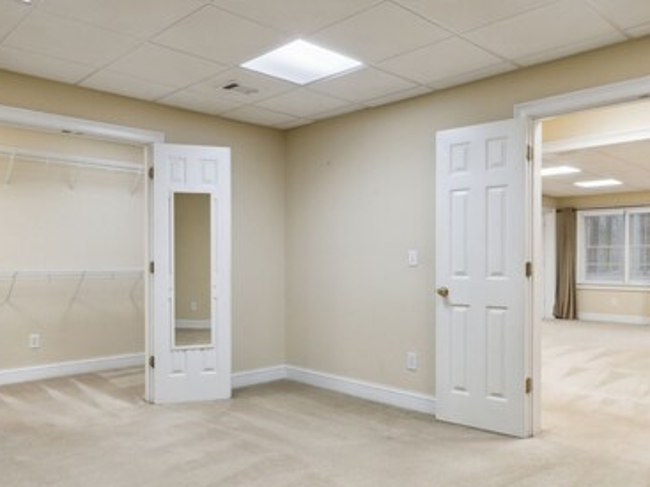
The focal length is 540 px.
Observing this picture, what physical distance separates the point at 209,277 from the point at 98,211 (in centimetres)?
206

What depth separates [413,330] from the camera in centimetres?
452

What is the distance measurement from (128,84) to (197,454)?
2738 mm

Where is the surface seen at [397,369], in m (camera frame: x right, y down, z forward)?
(0.60, 1.08, 4.61)

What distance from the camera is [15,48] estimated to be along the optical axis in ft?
10.9

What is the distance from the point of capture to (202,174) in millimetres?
4704

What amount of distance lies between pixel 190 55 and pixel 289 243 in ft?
7.95

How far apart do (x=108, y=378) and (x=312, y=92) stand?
3.51 m

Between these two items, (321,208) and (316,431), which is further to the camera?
(321,208)

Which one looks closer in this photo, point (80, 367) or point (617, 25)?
point (617, 25)

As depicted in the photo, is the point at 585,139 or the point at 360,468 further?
the point at 585,139

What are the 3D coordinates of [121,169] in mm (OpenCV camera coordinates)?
(-2346, -847, 6067)

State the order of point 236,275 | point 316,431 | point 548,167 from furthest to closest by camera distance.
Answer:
1. point 548,167
2. point 236,275
3. point 316,431

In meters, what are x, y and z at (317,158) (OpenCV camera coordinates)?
(-0.09, -0.82, 5.30)

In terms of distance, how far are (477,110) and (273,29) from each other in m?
1.76

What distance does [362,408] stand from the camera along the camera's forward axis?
447 cm

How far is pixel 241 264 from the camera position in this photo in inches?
205

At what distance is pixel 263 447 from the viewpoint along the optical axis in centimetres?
343

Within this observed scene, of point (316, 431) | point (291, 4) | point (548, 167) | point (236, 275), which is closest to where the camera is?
point (291, 4)

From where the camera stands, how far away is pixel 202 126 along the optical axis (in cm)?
496

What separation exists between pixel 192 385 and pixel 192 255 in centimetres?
113

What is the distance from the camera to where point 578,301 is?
11607 mm

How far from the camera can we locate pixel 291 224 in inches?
218
